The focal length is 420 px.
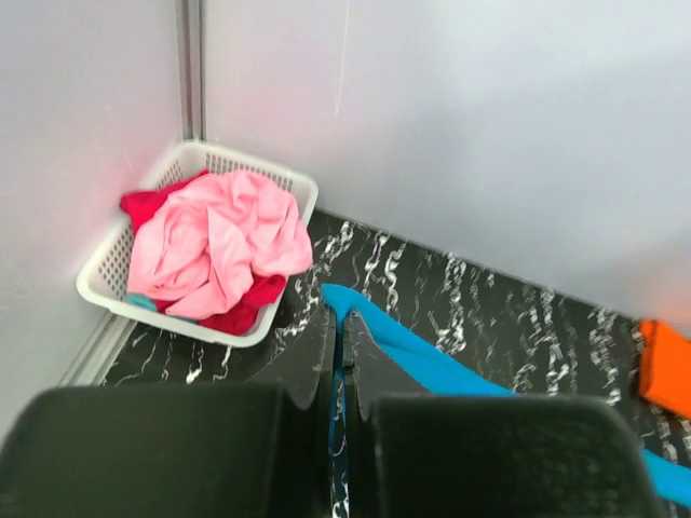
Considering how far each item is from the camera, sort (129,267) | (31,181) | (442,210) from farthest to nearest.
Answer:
(442,210) → (129,267) → (31,181)

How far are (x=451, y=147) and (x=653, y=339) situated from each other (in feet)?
2.017

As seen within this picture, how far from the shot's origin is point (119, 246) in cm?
61.1

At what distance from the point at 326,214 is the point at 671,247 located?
2.101 ft

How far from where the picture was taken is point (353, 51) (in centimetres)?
59.4

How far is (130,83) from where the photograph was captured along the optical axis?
20.98 inches

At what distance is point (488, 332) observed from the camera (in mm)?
802

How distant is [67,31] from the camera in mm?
404

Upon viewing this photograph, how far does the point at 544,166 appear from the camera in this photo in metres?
0.676

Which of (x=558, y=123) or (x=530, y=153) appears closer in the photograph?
(x=558, y=123)

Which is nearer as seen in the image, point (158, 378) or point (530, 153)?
point (158, 378)

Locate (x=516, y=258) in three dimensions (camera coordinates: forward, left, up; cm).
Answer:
(86.2, -34.8, 1.0)

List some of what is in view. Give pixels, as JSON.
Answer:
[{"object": "turquoise cloth", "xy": [432, 350]}]

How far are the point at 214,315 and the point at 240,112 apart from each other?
357mm

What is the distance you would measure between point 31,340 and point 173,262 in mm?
189

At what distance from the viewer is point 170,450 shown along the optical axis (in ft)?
0.105

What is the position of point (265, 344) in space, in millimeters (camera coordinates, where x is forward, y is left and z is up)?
(673, 131, -131)

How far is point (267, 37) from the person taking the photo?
607mm
